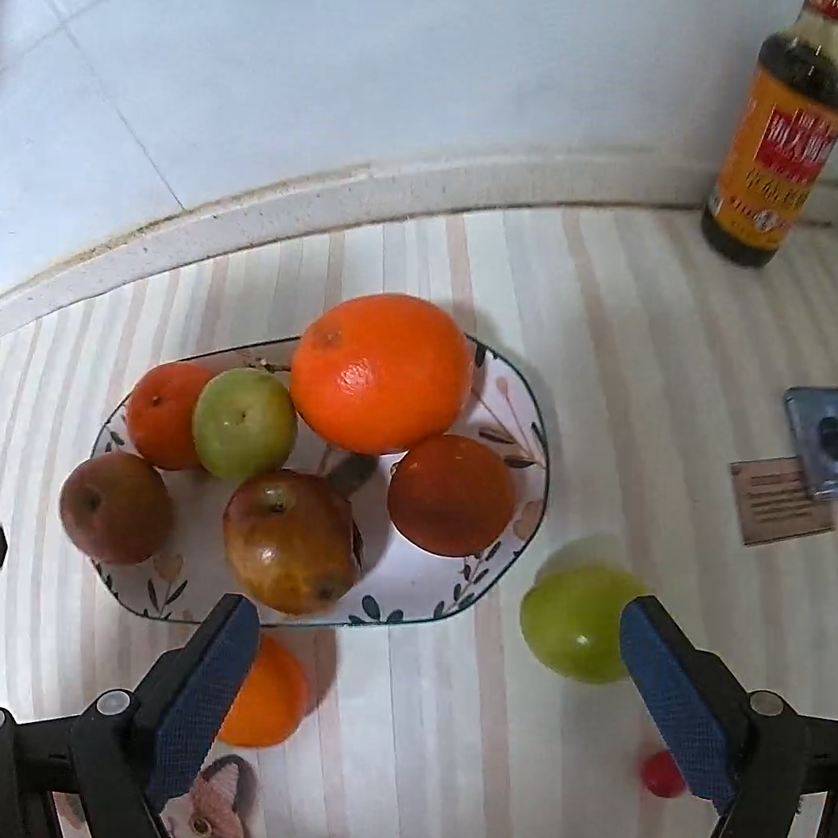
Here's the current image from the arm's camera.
### How much is the width of the orange at (381,368)? Tell me briefly.
Somewhere near 83 mm.

### As seen in the photo, which lies farther from the camera: the brown card or the orange at (381,368)? Tell me briefly.
The brown card is further.

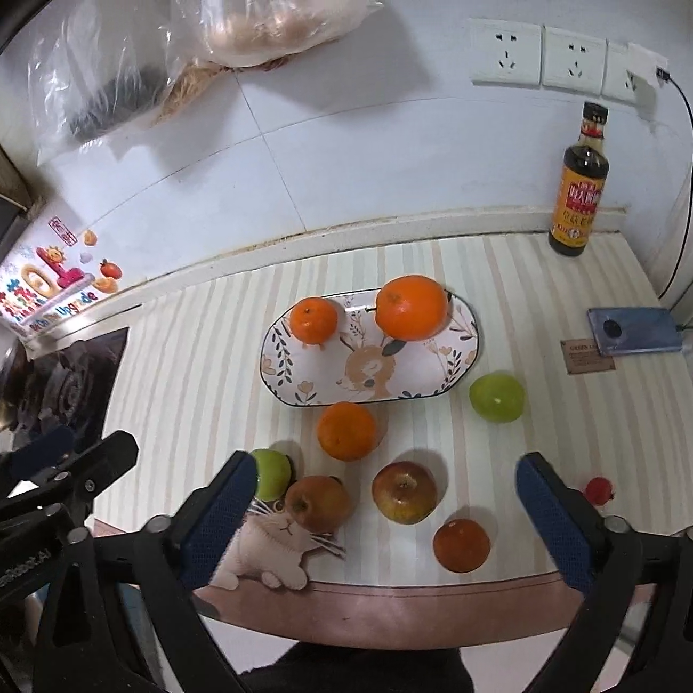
### As seen in the photo, which lies farther from the camera: the green apple at (274,465) or the patterned plate? Tell me briefly.
The patterned plate is further.

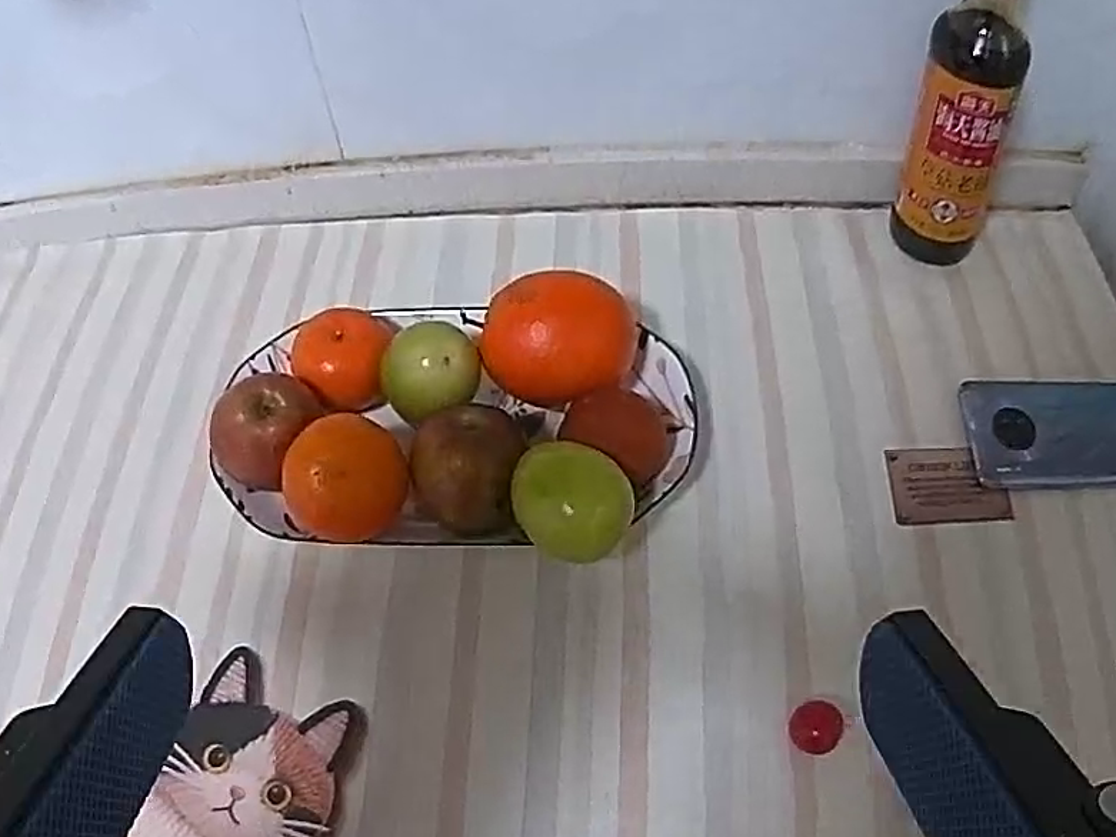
### As seen in the photo, which lies farther from the camera: the phone or the green apple at (572,496)? Tell me briefly.
The phone is further.

